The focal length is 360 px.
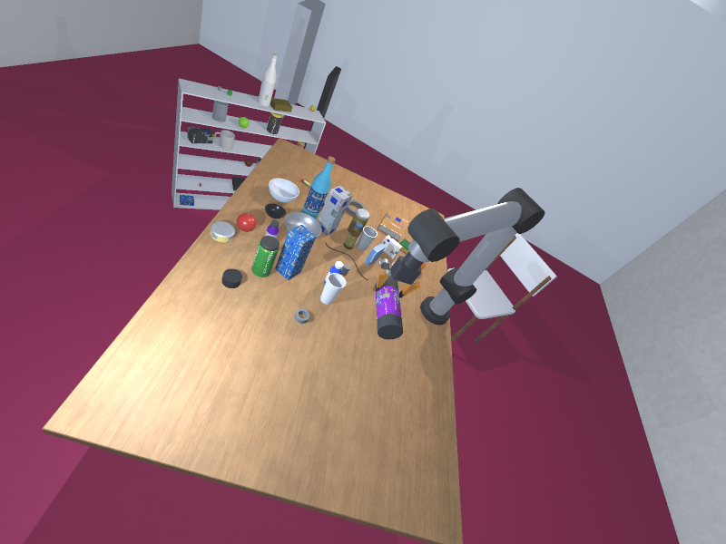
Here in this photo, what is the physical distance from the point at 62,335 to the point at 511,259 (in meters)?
2.706

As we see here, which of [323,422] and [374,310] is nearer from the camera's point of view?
[323,422]

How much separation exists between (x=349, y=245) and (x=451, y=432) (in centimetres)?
83.7

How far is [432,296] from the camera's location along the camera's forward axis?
155.8 centimetres

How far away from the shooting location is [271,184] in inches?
63.94

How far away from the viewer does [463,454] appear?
7.118 ft

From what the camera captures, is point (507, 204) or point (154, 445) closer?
point (154, 445)

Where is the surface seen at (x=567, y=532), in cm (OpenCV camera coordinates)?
(120.8, 154.0, 210.9)

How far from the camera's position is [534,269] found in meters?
2.461

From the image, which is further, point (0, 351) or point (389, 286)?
point (0, 351)

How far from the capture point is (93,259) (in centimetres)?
203.2

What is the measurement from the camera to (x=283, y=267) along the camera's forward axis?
1.312 meters

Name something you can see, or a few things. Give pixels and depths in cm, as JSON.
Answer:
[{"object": "cup", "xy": [331, 290], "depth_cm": 126.6}, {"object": "bottle", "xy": [318, 190], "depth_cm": 151.7}, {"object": "bowl", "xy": [302, 219], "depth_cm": 156.4}]

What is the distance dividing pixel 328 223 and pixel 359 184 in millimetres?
553

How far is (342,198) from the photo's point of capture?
1.464m

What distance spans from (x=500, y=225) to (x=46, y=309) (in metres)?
2.116

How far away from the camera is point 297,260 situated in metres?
1.264

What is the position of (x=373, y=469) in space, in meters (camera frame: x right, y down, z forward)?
(0.029, 0.554, 1.002)
